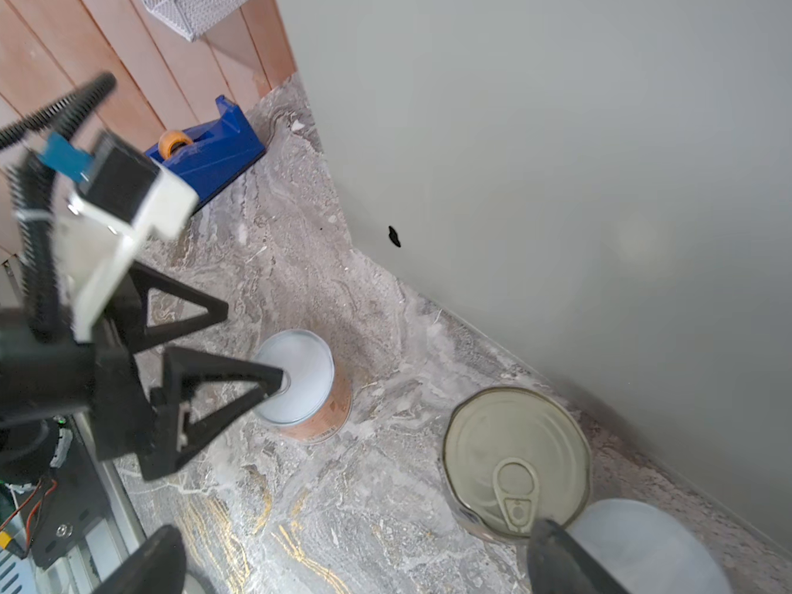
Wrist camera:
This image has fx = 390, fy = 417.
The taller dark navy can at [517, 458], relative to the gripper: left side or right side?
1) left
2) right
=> 2
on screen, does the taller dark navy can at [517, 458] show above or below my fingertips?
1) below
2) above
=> 2
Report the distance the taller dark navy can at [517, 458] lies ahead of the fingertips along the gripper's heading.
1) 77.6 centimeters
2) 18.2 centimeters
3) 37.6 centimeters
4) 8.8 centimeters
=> 4
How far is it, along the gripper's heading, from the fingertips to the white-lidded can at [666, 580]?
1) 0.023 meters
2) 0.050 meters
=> 2
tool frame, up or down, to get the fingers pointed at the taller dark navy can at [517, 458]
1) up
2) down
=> 2
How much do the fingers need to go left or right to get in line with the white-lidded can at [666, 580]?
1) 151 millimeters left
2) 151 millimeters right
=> 2
